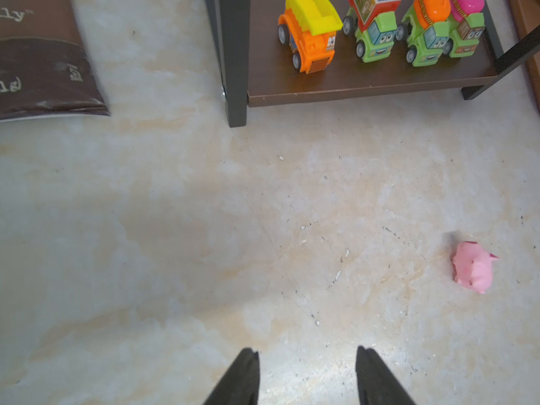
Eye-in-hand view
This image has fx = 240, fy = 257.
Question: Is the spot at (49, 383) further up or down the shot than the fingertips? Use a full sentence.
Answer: The spot at (49, 383) is further down in the shot.

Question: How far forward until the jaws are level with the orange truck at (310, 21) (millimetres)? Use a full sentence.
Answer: The gripper's remaining advance to be level with the orange truck at (310, 21) is 127 millimetres.

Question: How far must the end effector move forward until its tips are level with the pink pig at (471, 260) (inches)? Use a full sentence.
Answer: The approach depth from the fingertips to the pink pig at (471, 260) is about 4.7 inches.

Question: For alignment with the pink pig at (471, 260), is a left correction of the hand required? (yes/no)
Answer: No

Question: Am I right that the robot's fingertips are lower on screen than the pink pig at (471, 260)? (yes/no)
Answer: Yes.

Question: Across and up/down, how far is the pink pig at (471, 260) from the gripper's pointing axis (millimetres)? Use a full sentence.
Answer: To center the pink pig at (471, 260) on the tool axis, the gripper moves 163 millimetres to the right and 45 millimetres down.

